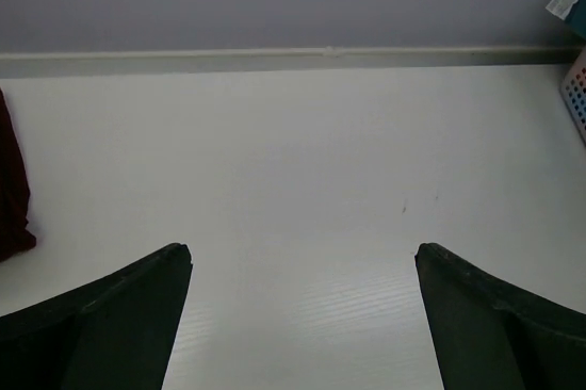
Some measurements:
Question: Under 300 millimeters from my fingertips to the cloth near x=2, y=192?
Answer: nope

